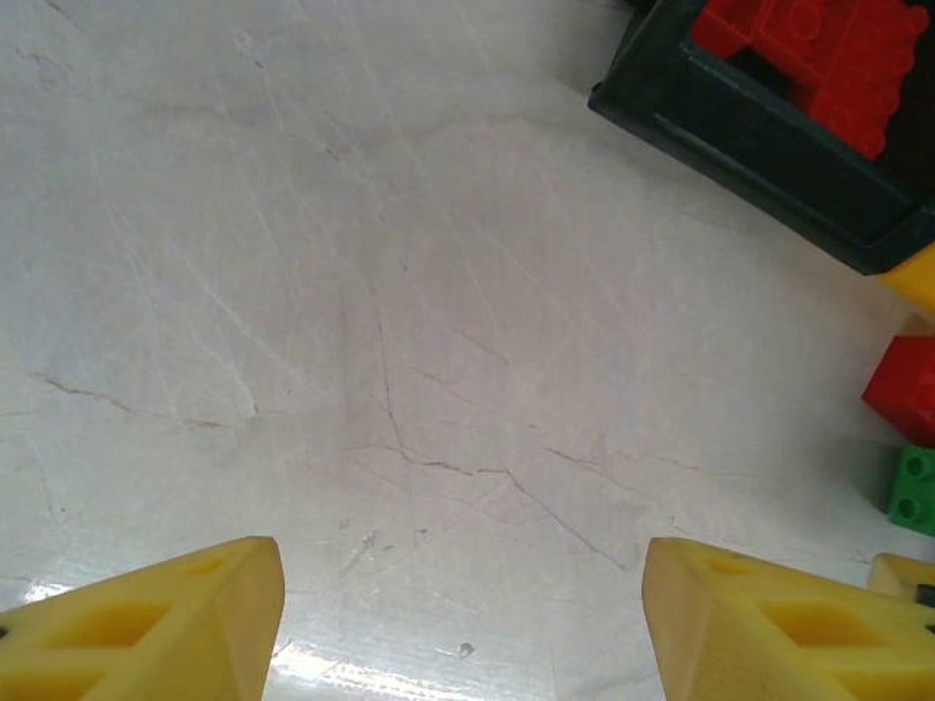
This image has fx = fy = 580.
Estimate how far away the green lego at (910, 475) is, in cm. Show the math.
True size ≈ 3.2 cm
Edge pixels: (910, 446), (910, 529)
Size in pixels = 529 - 446 = 83 px
Depth = focal length · true size / size in pixels = 580 · 3.2 / 83 = 22.4 cm
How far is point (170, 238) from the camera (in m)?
0.16
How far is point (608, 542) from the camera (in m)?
0.20
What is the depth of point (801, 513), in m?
0.23
